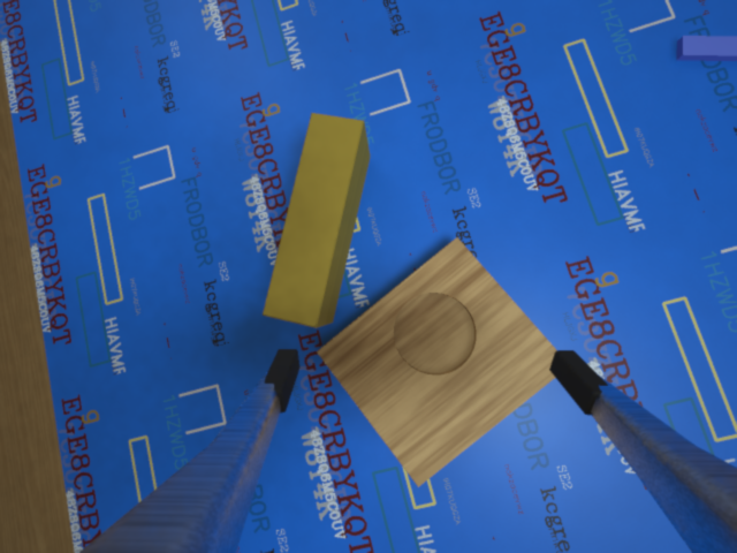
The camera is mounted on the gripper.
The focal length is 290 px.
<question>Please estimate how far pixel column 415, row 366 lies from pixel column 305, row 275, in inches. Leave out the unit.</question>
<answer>3.2</answer>
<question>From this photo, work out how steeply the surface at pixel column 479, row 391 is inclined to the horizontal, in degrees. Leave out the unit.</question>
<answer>0</answer>
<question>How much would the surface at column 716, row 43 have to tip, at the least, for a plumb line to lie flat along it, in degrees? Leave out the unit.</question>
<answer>90</answer>
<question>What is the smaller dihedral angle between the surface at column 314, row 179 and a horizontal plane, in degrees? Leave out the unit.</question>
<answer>0</answer>
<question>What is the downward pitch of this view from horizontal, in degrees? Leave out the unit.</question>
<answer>83</answer>
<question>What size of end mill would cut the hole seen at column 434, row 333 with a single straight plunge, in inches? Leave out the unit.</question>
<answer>1.8</answer>
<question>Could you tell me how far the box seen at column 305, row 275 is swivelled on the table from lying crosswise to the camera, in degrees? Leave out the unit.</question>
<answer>78</answer>
